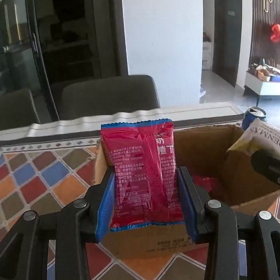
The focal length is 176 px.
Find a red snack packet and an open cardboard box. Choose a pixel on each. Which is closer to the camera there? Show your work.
Red snack packet: pixel (142, 175), depth ≈ 10.4 cm
Open cardboard box: pixel (205, 149), depth ≈ 28.7 cm
Depths: 10.4 < 28.7
Closer: red snack packet
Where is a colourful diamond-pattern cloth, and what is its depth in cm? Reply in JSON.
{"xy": [34, 183], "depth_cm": 36.2}
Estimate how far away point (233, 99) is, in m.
2.238
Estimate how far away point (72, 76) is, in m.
3.012
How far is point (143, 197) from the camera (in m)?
0.100
